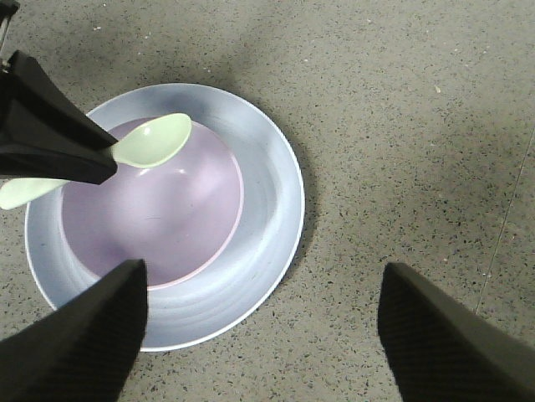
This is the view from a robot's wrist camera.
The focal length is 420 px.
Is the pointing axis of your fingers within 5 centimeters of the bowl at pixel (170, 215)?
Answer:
no
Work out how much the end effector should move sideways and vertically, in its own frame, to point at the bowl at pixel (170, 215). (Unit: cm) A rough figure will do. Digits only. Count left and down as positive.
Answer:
(8, 8)
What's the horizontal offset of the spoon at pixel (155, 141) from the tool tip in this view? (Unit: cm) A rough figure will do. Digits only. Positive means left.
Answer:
7
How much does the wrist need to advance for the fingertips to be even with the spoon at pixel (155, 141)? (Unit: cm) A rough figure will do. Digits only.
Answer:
16
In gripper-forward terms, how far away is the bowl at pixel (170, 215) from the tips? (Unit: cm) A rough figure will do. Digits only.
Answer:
22
